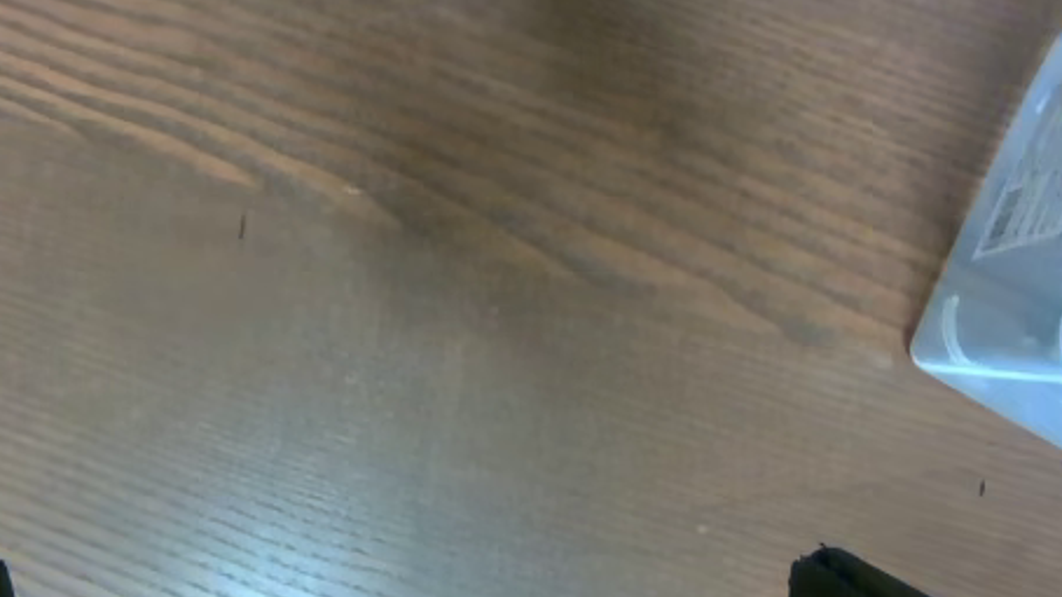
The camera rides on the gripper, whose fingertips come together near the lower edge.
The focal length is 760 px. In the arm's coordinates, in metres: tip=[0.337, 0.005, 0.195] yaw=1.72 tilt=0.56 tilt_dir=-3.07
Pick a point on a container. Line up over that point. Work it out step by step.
Container: at (1035, 310)
Spot straight below the gripper: (399, 461)
Offset right in the picture ≈ 0.205 m
Offset up in the picture ≈ 0.054 m
Picture right, in the arm's axes = (cos(yaw), sin(yaw)) = (cos(1.72), sin(1.72)) = (-0.149, 0.989)
Picture up, in the arm's axes = (-sin(yaw), cos(yaw)) = (-0.989, -0.149)
Move = offset right × picture right + offset up × picture up = 0.205 × (-0.149, 0.989) + 0.054 × (-0.989, -0.149) = (-0.084, 0.195) m
Target = tip + move = (0.337, 0.005) + (-0.084, 0.195) = (0.253, 0.200) m
Distance to move = √((-0.084)² + 0.195²) = 0.212 m
Lined up already (within 0.02 m)? 0.212 ≥ 0.02, so no
